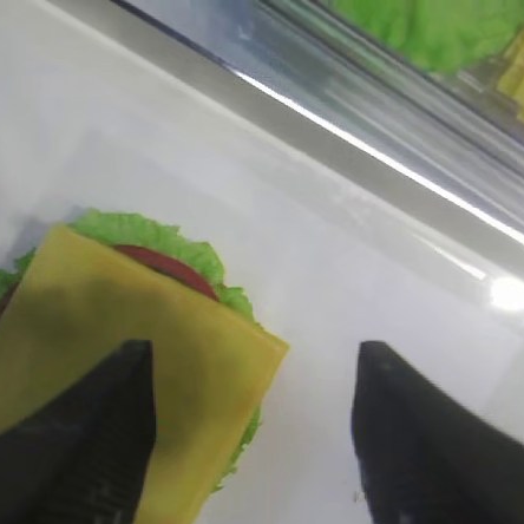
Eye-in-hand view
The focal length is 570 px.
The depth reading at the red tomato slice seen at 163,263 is 20.8 cm.
